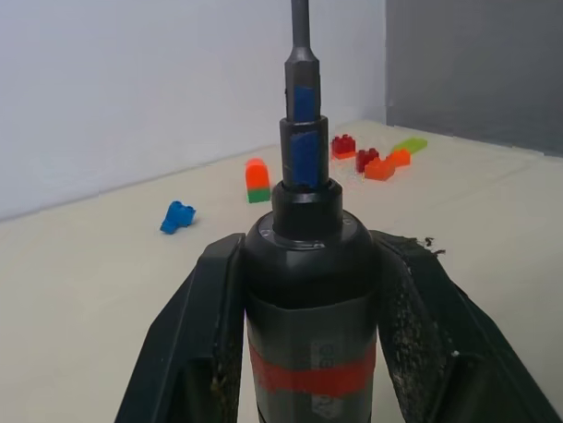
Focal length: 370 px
* **true distance pixel (326, 272) to the electric screwdriver near (312, 311):** 9 millimeters
* **the electric screwdriver near (312, 311) z distance from camera:** 78 millimeters
* **true distance pixel (303, 84) to pixel (404, 351):** 57 millimeters
* **distance from pixel (234, 308) to pixel (401, 101):** 837 millimeters
* **nearer to lens (pixel (401, 101) / pixel (404, 351)):** Pixel (404, 351)
